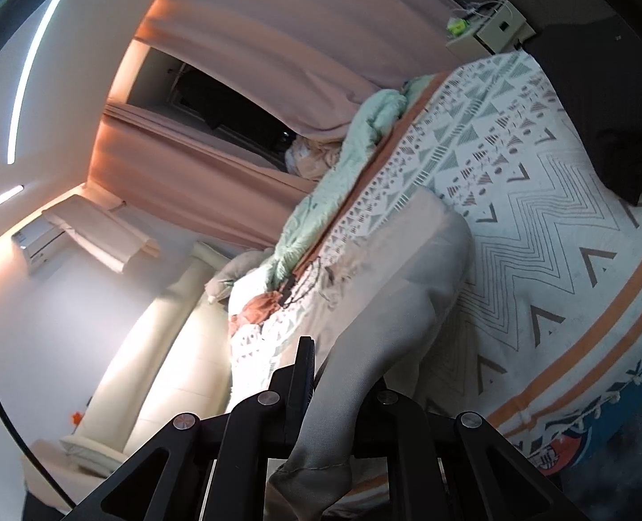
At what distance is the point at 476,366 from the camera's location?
0.239 m

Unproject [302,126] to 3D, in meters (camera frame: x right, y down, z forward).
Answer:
(-0.112, -0.823, 1.546)

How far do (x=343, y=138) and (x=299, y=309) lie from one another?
1122 mm

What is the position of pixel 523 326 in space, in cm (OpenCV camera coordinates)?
(19.8, 6.2, 21.0)

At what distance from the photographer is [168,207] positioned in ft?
6.329

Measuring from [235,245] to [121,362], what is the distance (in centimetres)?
125.0

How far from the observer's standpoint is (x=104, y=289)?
138.8 centimetres

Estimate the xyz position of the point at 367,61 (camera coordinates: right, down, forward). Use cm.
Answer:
(27.4, -120.1, 131.9)

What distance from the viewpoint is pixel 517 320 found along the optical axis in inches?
8.64

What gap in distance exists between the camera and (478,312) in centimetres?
27.4

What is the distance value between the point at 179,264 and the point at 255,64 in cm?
155.0

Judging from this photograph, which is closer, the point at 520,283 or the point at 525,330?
the point at 525,330

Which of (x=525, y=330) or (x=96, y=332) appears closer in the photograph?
(x=525, y=330)

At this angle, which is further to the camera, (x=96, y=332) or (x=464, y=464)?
(x=96, y=332)

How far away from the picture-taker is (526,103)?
1.091 feet

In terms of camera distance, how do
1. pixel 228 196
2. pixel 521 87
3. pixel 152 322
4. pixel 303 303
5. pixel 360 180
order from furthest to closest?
1. pixel 228 196
2. pixel 152 322
3. pixel 360 180
4. pixel 303 303
5. pixel 521 87

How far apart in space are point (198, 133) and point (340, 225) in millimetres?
1346

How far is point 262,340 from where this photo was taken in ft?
3.935

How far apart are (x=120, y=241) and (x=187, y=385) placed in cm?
108.0

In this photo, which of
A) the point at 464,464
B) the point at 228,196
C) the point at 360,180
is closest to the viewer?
the point at 464,464

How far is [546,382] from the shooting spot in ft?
0.524

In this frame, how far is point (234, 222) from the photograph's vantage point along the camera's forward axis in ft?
6.515

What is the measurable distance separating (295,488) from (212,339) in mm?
1609
